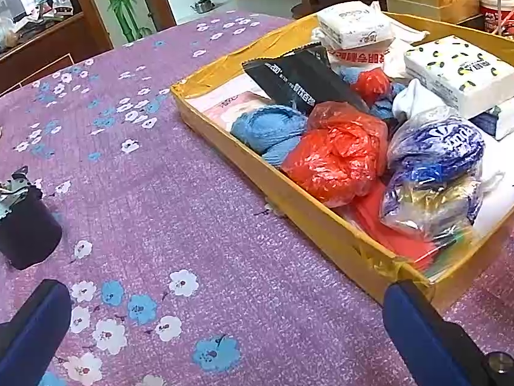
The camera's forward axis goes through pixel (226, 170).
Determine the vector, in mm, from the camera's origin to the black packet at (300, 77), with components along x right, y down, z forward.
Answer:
55, -71, 267
